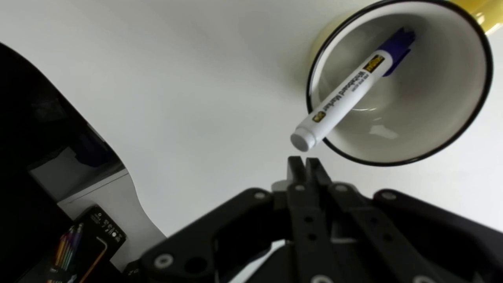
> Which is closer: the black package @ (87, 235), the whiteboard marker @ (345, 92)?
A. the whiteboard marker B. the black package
A. the whiteboard marker
